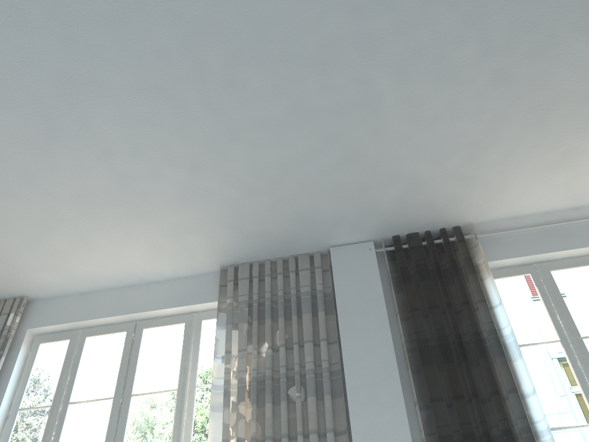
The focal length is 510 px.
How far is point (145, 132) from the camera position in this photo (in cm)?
341

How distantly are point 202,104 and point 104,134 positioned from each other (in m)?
0.71

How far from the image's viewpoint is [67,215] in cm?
397

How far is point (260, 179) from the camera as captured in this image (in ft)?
12.4

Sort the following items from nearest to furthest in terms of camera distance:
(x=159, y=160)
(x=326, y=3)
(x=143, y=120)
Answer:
(x=326, y=3) < (x=143, y=120) < (x=159, y=160)

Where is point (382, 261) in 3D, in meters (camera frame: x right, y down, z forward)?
(0.75, 0.29, 4.33)

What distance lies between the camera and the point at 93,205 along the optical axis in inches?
154

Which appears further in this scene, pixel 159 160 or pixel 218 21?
pixel 159 160

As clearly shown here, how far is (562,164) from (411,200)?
112cm

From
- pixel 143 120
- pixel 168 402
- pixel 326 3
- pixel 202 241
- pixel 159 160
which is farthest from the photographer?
pixel 202 241

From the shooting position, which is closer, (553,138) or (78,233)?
(553,138)

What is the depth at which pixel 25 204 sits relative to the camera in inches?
152

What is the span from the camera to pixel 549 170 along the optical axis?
384 centimetres

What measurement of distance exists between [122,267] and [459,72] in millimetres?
3146

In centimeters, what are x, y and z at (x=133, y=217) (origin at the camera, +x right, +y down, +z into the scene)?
(-127, -8, 401)

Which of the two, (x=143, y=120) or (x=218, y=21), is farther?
(x=143, y=120)

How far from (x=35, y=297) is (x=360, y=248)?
3.05 metres

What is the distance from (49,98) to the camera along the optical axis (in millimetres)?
3194

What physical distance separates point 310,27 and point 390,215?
5.72 feet

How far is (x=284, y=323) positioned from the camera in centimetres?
401

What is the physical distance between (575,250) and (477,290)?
95cm

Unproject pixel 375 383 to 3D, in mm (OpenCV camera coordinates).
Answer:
(561, 1072, 3517)

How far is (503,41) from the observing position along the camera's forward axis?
9.98 ft
